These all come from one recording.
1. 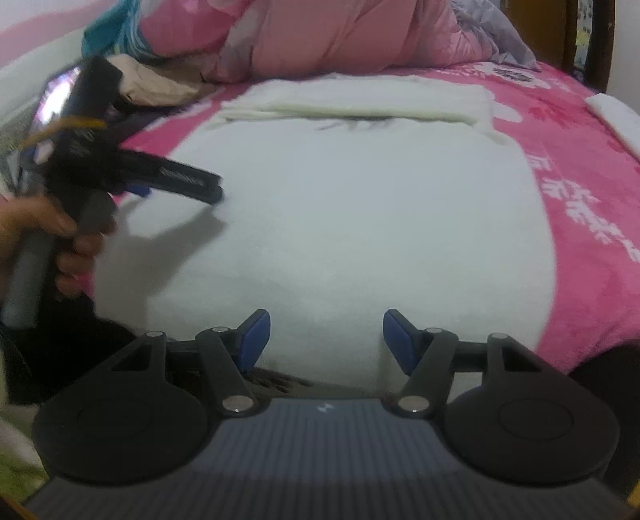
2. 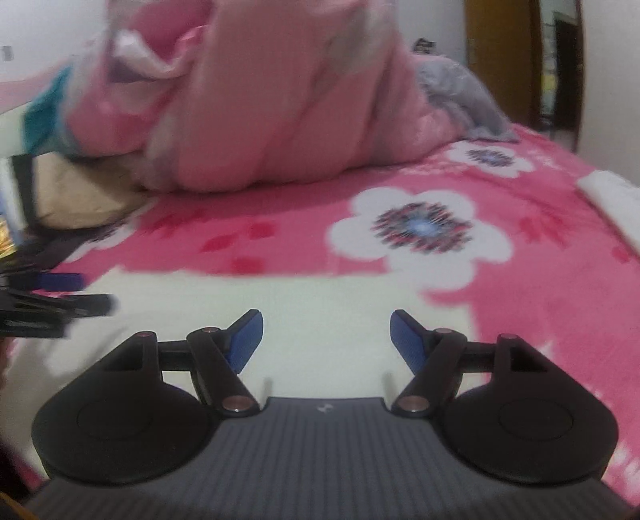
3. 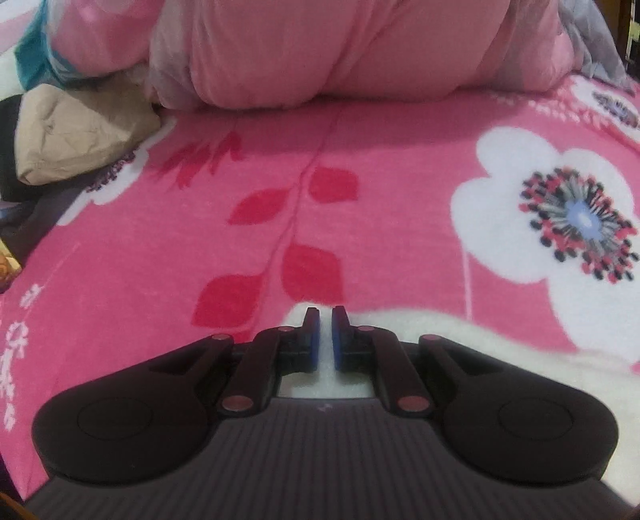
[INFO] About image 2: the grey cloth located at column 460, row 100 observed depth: 26 inches
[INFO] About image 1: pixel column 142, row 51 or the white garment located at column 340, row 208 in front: The white garment located at column 340, row 208
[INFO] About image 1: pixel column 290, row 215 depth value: 9 inches
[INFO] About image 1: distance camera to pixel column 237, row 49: 20 inches
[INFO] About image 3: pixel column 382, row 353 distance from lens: 3 inches
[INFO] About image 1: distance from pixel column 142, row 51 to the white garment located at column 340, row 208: 30 inches
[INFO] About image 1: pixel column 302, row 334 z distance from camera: 7 inches
